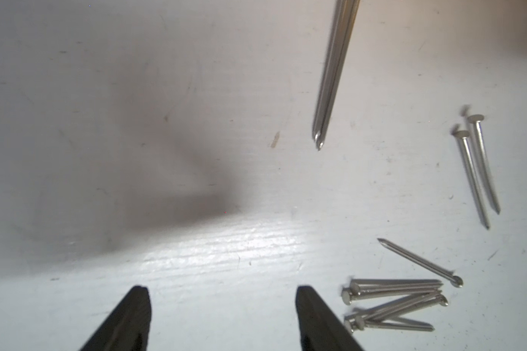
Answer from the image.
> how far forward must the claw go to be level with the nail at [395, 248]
About 49 millimeters
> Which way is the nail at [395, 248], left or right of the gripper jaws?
Right
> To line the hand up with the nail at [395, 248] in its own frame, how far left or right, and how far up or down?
100 millimeters right, 27 millimeters down
